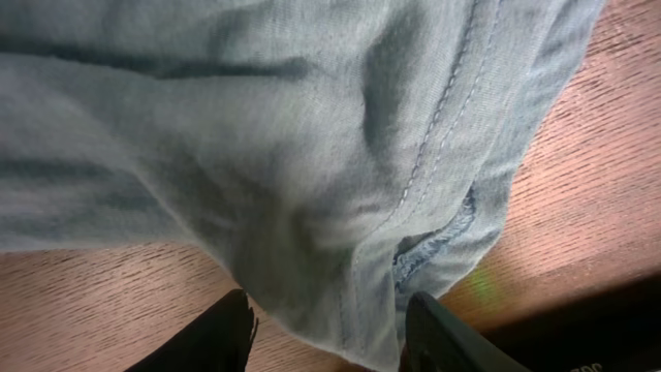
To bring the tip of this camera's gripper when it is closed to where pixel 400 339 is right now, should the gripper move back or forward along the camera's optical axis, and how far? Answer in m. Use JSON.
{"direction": "forward", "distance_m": 0.024}

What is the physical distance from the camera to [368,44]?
0.265ft

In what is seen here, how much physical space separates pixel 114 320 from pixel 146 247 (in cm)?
4.2

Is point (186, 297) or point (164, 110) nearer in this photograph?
point (164, 110)

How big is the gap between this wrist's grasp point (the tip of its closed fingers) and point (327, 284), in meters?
0.010

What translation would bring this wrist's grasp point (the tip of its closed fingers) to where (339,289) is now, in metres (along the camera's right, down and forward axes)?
(0.004, -0.002, 0.010)

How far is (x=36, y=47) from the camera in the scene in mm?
76

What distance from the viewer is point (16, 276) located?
113mm

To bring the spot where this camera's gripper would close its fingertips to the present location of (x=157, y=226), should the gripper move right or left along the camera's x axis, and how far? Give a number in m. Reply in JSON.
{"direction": "left", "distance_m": 0.048}

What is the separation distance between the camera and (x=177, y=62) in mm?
80

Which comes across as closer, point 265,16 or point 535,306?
point 265,16

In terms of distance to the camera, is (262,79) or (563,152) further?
(563,152)

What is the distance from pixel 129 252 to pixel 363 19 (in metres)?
0.103

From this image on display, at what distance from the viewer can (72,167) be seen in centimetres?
8.3

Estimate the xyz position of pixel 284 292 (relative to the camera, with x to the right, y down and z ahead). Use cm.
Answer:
(-1.3, 3.2, 10.0)

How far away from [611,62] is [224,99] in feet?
0.347

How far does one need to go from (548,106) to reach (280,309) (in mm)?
98

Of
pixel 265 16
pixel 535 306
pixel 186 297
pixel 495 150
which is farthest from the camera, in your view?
pixel 535 306

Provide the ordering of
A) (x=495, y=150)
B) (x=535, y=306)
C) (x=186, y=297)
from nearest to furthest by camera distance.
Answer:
(x=495, y=150) < (x=186, y=297) < (x=535, y=306)

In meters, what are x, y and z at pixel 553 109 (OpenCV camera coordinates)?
(0.067, -0.023, 0.099)

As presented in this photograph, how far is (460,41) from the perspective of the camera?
0.081m

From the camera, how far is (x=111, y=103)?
0.248ft

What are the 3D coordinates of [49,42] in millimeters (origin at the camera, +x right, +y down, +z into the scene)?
(-64, -33, 76)

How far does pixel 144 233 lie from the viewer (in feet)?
0.311

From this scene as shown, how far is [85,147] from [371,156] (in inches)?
2.83

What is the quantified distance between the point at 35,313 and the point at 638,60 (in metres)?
0.214

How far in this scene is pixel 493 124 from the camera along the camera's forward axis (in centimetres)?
9.2
